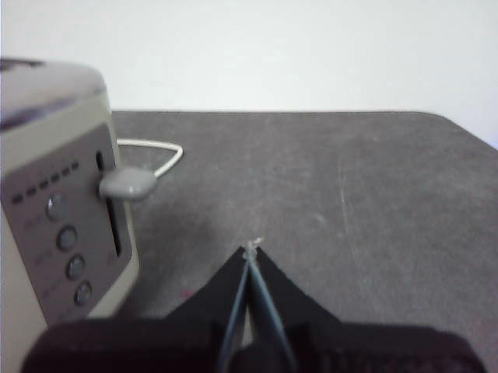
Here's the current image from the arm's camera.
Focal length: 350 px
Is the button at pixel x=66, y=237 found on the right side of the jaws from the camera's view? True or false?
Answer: false
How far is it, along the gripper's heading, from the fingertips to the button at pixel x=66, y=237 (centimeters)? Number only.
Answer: 5.1
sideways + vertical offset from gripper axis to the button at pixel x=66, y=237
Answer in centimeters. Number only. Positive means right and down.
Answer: -10.1, 2.2
